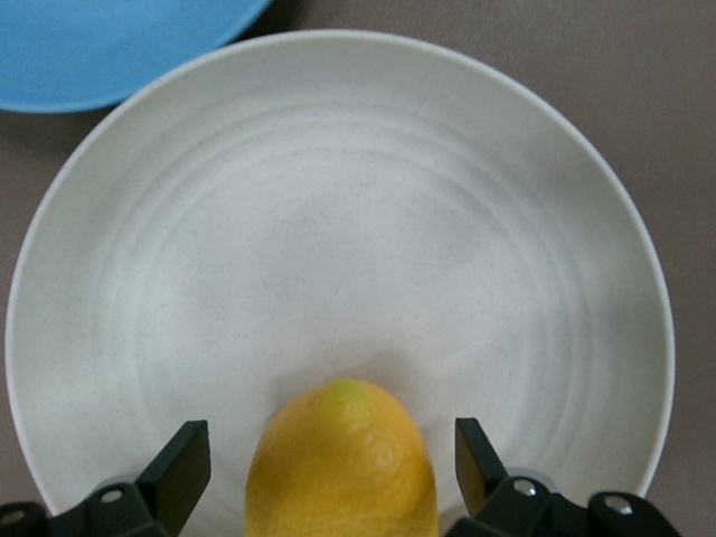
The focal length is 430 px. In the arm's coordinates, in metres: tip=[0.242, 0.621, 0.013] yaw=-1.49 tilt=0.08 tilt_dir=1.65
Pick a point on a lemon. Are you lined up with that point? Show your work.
Lemon: pixel (341, 465)
Where the gripper would land: (332, 427)
Gap right in the picture ≈ 0.008 m
Gap up in the picture ≈ 0.008 m (measured in the arm's xy plane; from this camera angle, the point appears below the landing spot)
Picture right, in the arm's axes = (cos(yaw), sin(yaw)) = (cos(-1.49), sin(-1.49)) = (0.081, -0.997)
Picture up, in the arm's axes = (-sin(yaw), cos(yaw)) = (0.997, 0.081)
Move = gap right * picture right + gap up * picture up = 0.008 * (0.081, -0.997) + 0.008 * (0.997, 0.081) = (0.009, -0.007) m
Target = tip + move = (0.242, 0.621) + (0.009, -0.007) = (0.251, 0.614) m
Distance to move = sqrt(0.009^2 + (-0.007)^2) = 0.011 m
Lined up (within 0.02 m)? 0.011 < 0.02, so yes
